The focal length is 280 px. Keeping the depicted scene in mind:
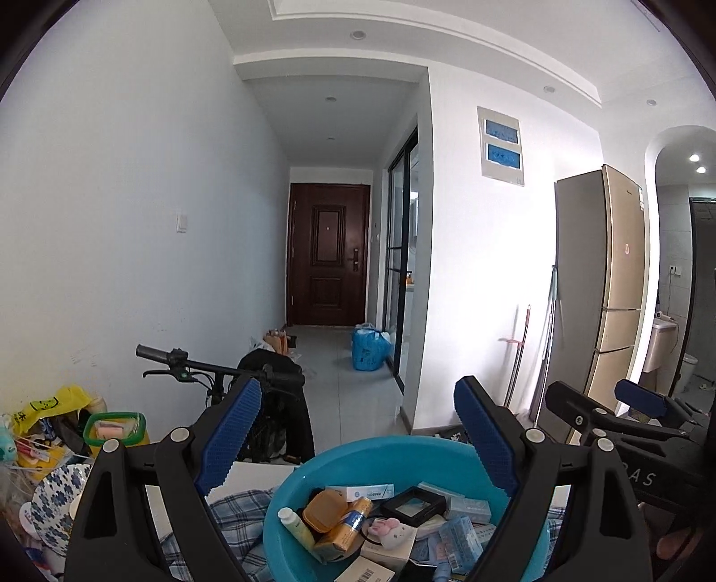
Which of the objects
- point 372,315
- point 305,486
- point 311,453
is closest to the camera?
point 305,486

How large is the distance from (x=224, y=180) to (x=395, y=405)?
206.2 cm

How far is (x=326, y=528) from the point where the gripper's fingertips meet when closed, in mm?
259

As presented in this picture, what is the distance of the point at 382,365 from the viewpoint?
113.24 inches

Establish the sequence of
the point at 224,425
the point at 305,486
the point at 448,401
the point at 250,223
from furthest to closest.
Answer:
the point at 250,223
the point at 448,401
the point at 305,486
the point at 224,425

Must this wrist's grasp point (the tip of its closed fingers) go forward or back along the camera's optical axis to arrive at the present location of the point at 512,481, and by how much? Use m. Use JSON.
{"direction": "back", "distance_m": 0.070}

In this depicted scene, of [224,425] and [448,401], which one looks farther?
[448,401]

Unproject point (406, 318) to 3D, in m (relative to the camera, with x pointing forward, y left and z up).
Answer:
(2.581, -0.464, -0.157)

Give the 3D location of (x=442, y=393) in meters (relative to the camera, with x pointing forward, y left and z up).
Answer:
(1.602, -0.531, -0.572)

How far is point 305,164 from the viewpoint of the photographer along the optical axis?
375.7 centimetres

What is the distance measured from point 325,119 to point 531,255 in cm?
221.0

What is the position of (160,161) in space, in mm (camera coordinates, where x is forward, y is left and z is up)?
(801, 808, 575)

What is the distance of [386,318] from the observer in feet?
10.663

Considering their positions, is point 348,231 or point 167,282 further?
point 348,231

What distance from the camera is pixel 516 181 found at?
1.396 m

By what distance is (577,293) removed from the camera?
1302 mm

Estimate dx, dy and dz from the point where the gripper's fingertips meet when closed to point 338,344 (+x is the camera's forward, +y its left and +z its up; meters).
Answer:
(3.416, 0.253, -0.506)

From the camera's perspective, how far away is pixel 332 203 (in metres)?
3.986

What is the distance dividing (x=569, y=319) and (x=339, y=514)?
178.3 centimetres

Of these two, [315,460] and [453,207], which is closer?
[315,460]

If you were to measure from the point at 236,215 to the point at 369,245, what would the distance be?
8.208ft

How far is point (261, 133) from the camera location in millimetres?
2112

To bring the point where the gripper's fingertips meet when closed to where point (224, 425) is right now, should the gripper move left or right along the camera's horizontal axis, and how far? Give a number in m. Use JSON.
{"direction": "left", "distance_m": 0.046}

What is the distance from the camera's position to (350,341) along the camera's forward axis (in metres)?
3.655

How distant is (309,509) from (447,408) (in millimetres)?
1576

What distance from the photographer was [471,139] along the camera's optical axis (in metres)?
1.338

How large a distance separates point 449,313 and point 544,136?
1490mm
